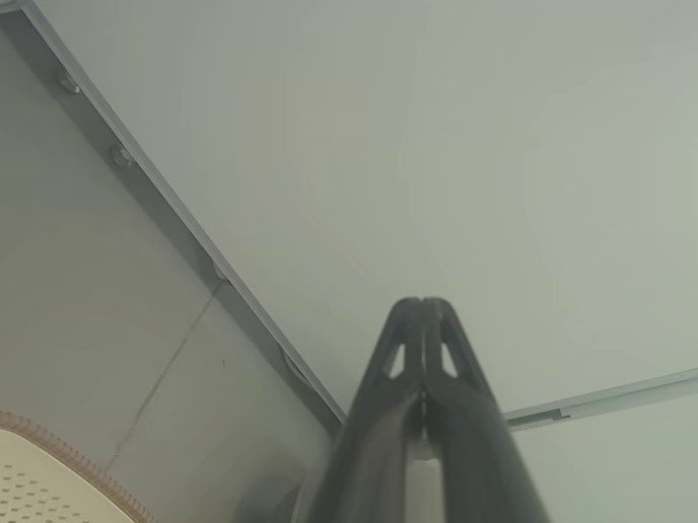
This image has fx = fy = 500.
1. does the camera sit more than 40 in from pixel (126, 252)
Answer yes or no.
no
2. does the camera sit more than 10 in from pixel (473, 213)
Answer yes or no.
yes
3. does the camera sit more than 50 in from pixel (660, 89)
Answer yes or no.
no
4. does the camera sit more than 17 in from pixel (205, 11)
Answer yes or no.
yes
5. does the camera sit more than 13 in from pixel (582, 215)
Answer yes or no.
yes
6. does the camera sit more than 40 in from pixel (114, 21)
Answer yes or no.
no
